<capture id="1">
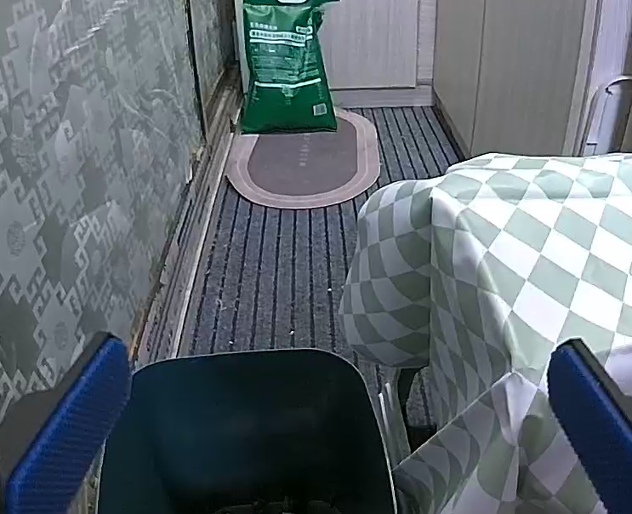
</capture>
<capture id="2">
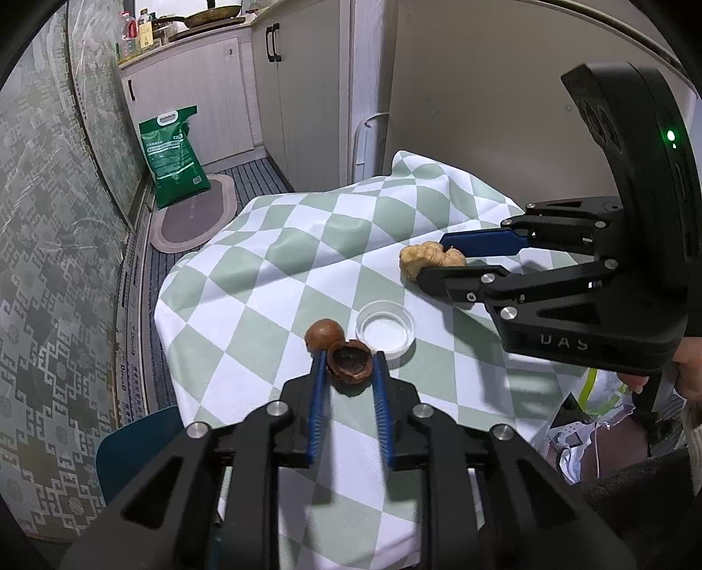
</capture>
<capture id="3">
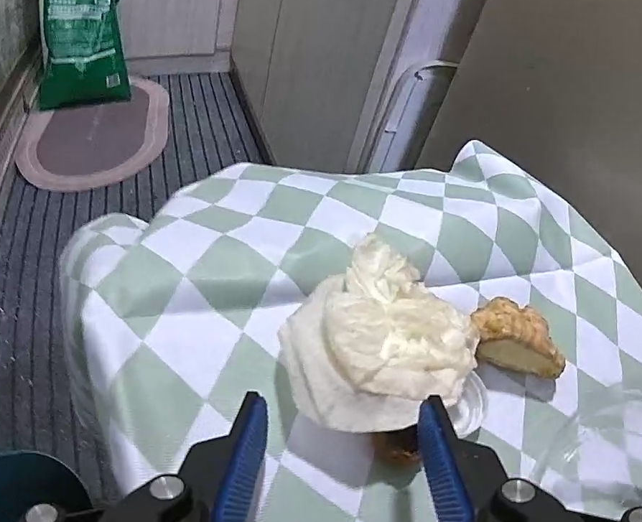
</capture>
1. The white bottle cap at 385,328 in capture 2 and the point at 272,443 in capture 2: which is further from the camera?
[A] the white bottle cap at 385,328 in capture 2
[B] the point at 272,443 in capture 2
A
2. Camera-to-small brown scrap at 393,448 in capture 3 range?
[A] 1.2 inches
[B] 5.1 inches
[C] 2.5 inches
B
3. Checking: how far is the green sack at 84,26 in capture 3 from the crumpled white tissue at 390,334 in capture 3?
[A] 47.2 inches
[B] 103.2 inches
A
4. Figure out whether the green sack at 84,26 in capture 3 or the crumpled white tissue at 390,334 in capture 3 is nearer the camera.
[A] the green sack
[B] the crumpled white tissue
B
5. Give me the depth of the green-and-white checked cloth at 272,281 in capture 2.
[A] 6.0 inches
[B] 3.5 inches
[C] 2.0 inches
A
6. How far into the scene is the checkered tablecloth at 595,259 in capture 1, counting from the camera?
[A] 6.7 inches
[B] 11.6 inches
B
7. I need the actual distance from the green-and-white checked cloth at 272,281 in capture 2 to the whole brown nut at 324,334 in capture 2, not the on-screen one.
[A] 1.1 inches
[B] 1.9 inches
B
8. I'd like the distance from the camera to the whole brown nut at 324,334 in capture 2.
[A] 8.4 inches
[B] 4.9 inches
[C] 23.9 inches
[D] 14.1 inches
B
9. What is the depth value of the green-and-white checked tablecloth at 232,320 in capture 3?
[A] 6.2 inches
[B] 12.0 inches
A
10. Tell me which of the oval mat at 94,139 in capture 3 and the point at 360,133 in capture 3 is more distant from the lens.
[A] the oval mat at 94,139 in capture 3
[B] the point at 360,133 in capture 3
A
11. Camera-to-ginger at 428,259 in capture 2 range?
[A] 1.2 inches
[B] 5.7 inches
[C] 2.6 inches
B
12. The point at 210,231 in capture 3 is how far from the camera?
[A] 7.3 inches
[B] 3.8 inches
A
